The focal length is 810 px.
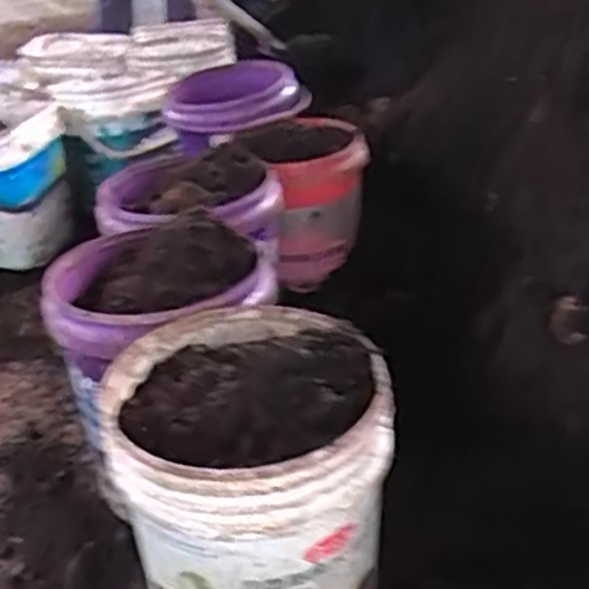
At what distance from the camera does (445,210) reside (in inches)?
66.48

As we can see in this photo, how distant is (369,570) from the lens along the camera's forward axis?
3.015 feet

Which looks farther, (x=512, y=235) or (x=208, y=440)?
(x=512, y=235)

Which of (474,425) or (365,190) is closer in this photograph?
(474,425)

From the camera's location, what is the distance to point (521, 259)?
1.42 m

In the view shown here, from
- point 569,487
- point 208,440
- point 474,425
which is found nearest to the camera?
point 208,440

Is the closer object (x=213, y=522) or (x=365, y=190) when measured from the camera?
(x=213, y=522)

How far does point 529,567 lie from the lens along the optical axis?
1003 millimetres

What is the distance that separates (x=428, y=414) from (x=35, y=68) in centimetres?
141.0

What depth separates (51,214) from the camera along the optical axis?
5.886 ft

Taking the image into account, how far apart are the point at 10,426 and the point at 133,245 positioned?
456 millimetres

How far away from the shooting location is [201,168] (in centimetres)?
137.6

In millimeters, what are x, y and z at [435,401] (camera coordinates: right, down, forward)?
(209, 161, 1218)

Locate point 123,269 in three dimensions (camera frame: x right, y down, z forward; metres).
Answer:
(-0.238, -0.035, 1.119)

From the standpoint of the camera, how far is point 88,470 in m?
1.25

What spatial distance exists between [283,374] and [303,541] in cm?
17.6

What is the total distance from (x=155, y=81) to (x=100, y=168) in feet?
0.94

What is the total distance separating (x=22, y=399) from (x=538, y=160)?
1075 mm

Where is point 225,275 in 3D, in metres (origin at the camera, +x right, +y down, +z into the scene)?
(-0.096, -0.026, 1.117)

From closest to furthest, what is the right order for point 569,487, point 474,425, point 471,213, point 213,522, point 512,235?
point 213,522 → point 569,487 → point 474,425 → point 512,235 → point 471,213

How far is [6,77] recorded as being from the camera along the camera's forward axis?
1.98 metres

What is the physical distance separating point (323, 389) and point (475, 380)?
426mm

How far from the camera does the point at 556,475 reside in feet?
3.56
